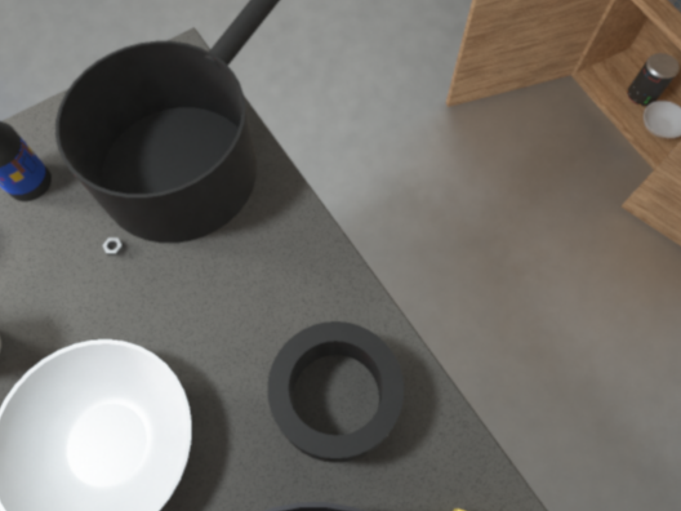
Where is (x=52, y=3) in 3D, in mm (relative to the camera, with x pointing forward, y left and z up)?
(1653, 830, 723)

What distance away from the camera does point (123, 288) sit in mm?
546

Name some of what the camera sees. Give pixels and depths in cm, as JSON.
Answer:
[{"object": "bowl", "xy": [89, 445], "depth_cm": 48.3}, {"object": "bottle", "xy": [3, 154], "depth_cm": 52.1}, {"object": "pot", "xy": [168, 129], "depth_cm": 61.6}]

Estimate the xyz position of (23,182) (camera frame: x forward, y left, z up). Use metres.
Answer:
(0.559, 0.312, 0.071)

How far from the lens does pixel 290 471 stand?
47.9cm

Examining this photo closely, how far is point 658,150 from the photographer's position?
1423mm

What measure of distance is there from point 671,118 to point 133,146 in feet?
4.43

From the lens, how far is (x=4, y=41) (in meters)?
1.59

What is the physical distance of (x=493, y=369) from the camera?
1221 mm

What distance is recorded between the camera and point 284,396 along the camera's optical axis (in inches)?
17.99

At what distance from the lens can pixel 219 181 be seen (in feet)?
1.67

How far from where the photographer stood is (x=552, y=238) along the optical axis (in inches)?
53.02

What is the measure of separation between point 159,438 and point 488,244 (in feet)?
3.30
